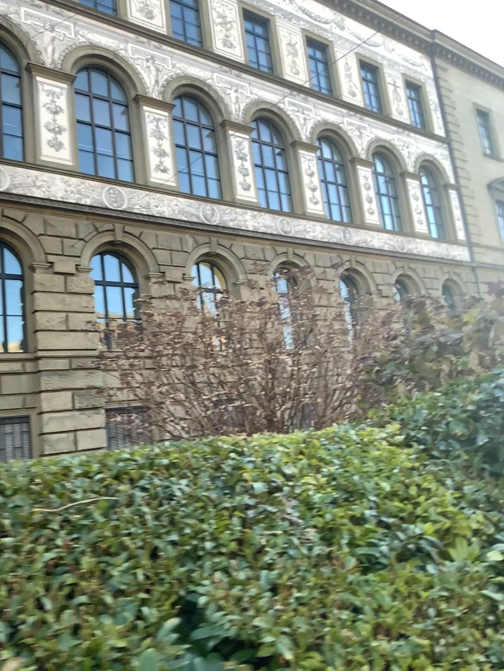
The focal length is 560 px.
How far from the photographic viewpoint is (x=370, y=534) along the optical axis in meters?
1.62

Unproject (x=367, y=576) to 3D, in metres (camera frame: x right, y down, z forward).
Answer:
(0.29, 0.63, 1.40)

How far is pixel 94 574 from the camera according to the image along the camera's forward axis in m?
1.23

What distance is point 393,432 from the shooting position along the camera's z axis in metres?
2.49

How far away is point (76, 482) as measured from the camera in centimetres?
162

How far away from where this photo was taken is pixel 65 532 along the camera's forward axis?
137 centimetres

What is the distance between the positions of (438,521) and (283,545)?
589mm

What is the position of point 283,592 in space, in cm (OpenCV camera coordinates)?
(8, 61, 128)

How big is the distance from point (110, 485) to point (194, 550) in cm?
39

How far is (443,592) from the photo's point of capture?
1.42 m

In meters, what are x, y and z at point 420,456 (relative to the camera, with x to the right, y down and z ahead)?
(0.69, 0.52, 2.28)

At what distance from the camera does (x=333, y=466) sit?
201cm

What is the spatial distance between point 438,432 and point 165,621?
1.65 m

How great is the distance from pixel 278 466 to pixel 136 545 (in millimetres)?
693

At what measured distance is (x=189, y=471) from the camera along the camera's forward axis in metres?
1.83

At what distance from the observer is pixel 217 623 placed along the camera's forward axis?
116 cm
